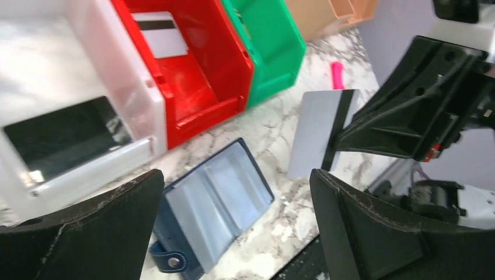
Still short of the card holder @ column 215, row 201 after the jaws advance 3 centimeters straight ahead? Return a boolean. True
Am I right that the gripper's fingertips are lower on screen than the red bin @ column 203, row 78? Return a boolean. True
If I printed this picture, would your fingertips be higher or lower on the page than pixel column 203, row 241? Higher
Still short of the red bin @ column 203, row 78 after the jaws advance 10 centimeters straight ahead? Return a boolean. True
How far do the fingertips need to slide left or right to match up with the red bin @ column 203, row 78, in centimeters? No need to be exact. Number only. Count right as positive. -5
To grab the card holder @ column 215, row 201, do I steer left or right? left
